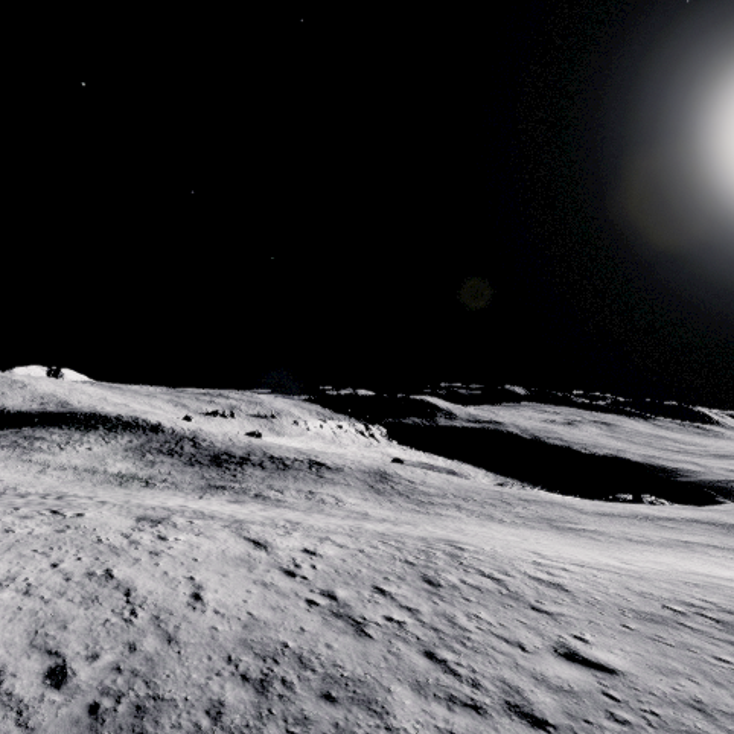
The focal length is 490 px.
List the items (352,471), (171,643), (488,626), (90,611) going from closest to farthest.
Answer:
(171,643) < (90,611) < (488,626) < (352,471)

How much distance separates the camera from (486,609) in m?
14.5

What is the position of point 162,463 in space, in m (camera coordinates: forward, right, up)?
(63.71, -25.56, -12.30)

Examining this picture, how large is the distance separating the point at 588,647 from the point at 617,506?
53.0 meters

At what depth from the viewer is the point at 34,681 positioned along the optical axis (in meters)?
9.44

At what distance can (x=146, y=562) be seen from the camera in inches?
614

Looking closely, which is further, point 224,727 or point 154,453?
point 154,453

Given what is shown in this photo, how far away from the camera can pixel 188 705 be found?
9.14m

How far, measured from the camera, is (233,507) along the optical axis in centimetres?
3506

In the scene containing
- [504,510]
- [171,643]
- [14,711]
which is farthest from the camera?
[504,510]

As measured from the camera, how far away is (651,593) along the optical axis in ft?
58.6

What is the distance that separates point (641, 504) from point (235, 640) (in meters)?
71.2

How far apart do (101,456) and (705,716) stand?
67.5 m

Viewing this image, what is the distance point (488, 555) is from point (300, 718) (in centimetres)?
1471

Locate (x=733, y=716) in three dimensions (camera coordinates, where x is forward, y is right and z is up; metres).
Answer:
(10.01, 7.49, -7.14)

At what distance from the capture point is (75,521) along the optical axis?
66.2ft

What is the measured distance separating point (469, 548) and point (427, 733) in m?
15.2

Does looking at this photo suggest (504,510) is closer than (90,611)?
No

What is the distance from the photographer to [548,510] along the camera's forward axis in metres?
51.3

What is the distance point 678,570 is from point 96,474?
2103 inches

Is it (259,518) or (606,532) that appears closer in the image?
(259,518)

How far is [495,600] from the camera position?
15.3m

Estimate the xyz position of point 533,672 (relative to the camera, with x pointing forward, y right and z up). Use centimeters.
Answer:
(1109, 374, -681)
